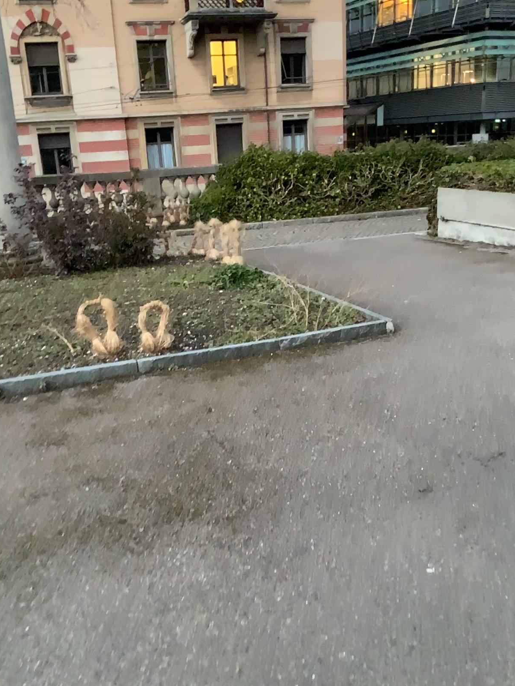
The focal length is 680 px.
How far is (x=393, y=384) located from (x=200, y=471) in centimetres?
133

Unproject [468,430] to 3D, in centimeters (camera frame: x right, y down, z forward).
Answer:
(99, 41, 324)

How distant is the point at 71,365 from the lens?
4.31 m

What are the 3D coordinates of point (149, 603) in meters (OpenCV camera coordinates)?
(-0.35, 0.84, 2.20)

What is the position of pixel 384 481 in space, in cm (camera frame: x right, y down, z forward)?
(52, 57, 284)

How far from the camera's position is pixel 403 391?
147 inches

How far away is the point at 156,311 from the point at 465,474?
2423 millimetres

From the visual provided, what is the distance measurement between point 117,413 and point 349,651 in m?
2.07

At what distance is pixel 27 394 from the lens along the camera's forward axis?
4.02 meters

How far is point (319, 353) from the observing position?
4417mm

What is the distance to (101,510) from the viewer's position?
2756 mm

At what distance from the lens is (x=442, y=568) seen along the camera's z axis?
7.51 feet

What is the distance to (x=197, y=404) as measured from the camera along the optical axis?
376cm

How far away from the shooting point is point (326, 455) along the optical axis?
10.2 feet

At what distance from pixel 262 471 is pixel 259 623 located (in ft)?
3.12

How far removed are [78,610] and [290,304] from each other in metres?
2.89

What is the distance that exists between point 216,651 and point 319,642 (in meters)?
0.30

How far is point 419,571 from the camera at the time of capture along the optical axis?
2278mm
